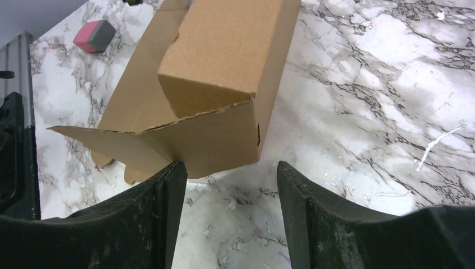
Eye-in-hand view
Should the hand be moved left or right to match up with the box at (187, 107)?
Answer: From what I can see, left.
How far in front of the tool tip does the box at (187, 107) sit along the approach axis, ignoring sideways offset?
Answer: Approx. 21 millimetres.
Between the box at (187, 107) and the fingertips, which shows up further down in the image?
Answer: The fingertips are further down in the image.
